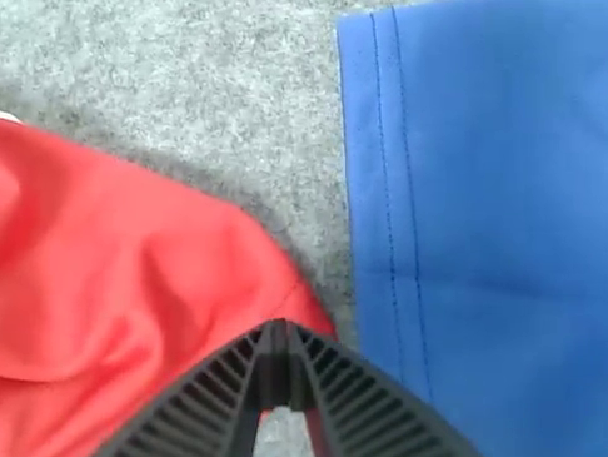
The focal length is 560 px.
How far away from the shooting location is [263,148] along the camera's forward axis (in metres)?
0.187

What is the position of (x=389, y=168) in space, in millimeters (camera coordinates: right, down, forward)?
(26, -18, 169)

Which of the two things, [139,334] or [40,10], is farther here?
[40,10]

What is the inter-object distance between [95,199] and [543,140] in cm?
13.0

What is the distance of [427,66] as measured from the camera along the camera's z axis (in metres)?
0.172

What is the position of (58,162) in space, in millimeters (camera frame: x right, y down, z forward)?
(-71, -19, 165)

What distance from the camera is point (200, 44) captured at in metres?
0.200

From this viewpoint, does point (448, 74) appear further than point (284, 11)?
No

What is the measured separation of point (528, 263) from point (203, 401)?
0.100m

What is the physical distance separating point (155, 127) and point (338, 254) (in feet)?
0.253

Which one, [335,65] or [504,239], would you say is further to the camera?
[335,65]

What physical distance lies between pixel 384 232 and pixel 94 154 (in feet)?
0.296

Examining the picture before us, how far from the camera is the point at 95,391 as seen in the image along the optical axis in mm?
146

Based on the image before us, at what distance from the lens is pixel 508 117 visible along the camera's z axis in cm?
16.5

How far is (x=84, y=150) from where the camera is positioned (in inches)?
6.79

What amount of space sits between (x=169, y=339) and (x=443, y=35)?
0.392 ft

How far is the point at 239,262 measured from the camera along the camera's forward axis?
161 millimetres

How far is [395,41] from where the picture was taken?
176 mm

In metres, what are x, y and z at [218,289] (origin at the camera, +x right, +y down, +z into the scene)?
(-0.024, 0.017, 0.160)

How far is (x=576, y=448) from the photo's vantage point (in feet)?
0.465

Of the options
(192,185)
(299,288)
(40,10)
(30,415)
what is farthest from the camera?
(40,10)

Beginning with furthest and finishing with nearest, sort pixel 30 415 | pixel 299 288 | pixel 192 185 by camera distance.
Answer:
pixel 192 185, pixel 299 288, pixel 30 415

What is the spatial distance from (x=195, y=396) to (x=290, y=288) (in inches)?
2.57
